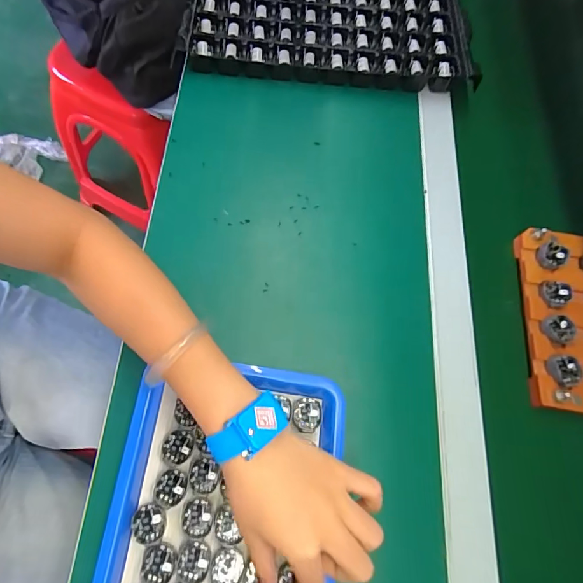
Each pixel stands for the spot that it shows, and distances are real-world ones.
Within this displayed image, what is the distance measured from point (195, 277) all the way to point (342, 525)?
243 mm

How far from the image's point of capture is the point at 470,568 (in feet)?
1.232

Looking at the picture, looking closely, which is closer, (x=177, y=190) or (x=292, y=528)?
(x=292, y=528)

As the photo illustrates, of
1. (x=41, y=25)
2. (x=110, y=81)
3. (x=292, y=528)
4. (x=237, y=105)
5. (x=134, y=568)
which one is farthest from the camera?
(x=41, y=25)

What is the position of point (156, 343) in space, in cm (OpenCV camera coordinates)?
(-9.8, 3.7, 29.0)

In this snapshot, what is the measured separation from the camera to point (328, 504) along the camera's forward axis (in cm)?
28.4

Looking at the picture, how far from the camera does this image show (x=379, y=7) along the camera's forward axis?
1.745 feet

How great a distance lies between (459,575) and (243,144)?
1.494 feet

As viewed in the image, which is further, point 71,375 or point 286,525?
point 71,375

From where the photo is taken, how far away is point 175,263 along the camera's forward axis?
0.403 meters

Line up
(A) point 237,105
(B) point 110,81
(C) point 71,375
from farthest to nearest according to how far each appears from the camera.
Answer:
(B) point 110,81
(A) point 237,105
(C) point 71,375

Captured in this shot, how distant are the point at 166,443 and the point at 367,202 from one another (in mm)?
319

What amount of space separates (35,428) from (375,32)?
0.621 metres

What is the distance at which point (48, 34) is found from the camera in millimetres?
1214

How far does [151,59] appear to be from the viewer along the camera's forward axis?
1.966ft

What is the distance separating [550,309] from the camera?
17.46 inches

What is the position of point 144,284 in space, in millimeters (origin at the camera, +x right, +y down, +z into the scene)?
(-111, -6, 296)

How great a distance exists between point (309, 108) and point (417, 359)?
313 mm

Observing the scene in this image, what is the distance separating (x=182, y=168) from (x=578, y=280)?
0.435 metres

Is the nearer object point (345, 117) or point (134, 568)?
point (134, 568)

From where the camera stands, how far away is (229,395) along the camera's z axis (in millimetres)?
301

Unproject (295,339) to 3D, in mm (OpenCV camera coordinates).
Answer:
(1, 46, 410)

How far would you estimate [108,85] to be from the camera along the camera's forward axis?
711 millimetres
